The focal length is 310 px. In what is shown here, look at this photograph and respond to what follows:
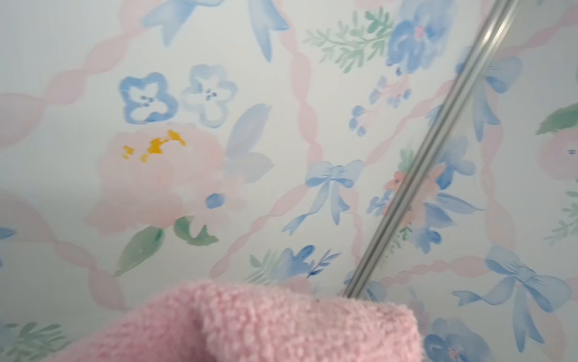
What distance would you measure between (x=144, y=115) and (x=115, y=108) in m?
0.031

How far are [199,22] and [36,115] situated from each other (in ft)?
0.628

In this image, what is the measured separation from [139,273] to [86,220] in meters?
0.121

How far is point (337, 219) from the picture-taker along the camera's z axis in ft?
2.323

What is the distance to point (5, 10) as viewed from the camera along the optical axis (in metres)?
0.291

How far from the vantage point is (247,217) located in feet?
1.828

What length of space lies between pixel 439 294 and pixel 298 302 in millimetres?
782

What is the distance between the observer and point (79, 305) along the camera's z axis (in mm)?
453

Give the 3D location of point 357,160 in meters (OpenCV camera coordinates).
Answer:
(0.142, -0.037, 0.648)

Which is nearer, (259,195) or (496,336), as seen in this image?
(259,195)

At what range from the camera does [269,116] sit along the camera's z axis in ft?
1.599

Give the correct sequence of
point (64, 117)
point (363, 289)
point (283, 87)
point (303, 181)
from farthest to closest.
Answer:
point (363, 289), point (303, 181), point (283, 87), point (64, 117)

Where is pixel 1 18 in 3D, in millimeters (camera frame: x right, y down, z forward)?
(-245, -128, 292)

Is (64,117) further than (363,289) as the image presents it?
No

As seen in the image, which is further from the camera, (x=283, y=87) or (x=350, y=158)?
(x=350, y=158)

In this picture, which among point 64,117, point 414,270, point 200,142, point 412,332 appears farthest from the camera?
point 414,270

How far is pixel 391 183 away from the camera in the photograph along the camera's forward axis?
0.758 metres

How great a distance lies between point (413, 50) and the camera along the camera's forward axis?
586 mm

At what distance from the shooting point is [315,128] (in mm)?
548

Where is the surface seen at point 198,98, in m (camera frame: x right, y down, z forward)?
(-0.114, -0.096, 0.417)

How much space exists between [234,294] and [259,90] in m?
0.418

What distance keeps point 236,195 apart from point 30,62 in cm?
28.7

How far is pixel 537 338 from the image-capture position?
561 mm
